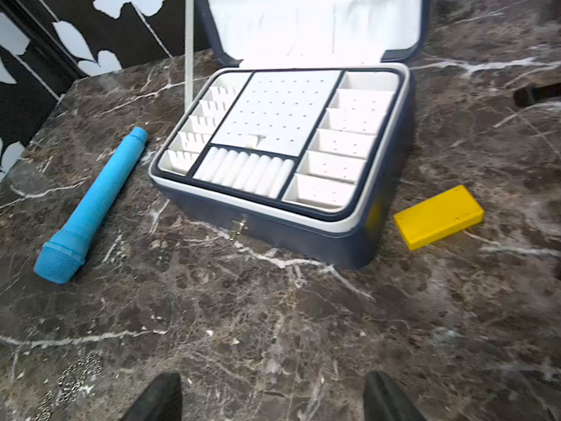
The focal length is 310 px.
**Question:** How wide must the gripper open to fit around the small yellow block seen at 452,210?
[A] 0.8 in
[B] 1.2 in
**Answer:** [B]

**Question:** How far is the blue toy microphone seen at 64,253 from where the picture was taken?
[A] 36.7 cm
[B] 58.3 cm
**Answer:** [A]

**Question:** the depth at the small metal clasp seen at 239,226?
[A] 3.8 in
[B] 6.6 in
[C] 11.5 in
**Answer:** [C]

